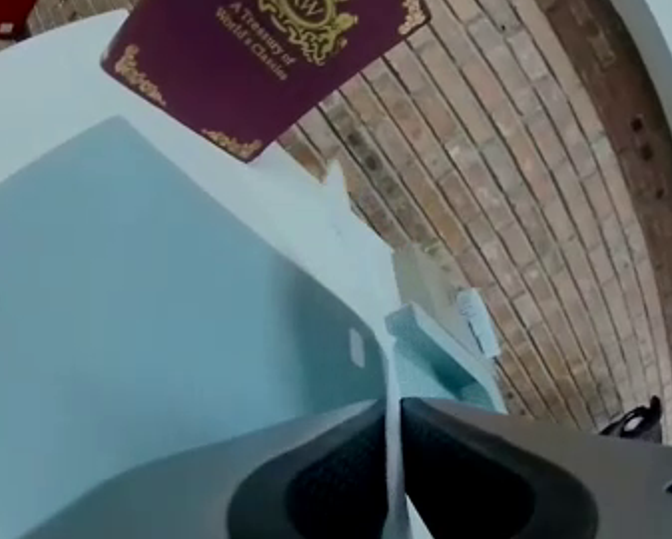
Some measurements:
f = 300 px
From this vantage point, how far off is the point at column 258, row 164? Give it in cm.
Estimated at 30.9 cm.
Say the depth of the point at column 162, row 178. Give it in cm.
Around 19.4 cm.
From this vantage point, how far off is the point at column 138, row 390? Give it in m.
It's 0.121 m away.
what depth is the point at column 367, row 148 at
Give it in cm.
61.9 cm or so.
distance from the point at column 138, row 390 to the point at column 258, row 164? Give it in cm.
Close to 24.8 cm.
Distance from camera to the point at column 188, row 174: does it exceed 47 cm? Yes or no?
no
